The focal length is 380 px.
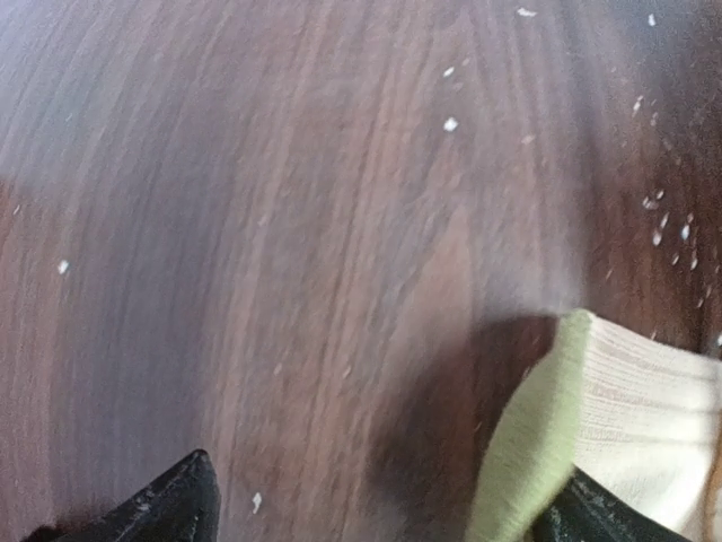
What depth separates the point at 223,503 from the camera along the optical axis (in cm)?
10.0

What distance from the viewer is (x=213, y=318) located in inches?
4.24

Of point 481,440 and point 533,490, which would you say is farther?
point 481,440

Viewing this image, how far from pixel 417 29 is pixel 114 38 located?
147mm

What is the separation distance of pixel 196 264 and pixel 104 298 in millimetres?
42

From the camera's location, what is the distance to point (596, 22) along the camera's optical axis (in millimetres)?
113

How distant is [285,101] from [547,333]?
0.110 meters

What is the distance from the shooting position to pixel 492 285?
10.3 cm

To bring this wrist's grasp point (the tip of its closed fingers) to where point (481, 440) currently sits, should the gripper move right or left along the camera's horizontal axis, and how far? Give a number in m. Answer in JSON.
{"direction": "right", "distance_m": 0.030}

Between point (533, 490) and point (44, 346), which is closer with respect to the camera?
point (533, 490)

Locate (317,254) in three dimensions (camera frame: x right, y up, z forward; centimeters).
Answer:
(-1.5, 0.8, 10.8)

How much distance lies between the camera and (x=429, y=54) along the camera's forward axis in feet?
0.375

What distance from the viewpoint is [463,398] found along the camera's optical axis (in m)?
0.100

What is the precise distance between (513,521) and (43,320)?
0.567 ft

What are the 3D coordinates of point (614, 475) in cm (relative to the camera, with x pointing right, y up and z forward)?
(7.5, -5.9, 9.0)

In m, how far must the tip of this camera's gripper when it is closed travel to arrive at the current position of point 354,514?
0.016

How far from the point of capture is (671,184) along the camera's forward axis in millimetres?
102

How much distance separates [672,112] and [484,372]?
0.413 feet

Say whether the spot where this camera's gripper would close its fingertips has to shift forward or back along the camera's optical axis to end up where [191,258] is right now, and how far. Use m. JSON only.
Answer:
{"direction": "forward", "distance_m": 0.018}

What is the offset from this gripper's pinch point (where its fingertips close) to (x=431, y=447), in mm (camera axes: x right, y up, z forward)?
(16, 7, 5)

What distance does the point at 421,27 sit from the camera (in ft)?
0.381

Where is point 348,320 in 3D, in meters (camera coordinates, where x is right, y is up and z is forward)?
(-0.006, -0.010, 0.105)

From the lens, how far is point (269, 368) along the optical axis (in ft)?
0.343

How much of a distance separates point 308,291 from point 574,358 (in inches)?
2.92
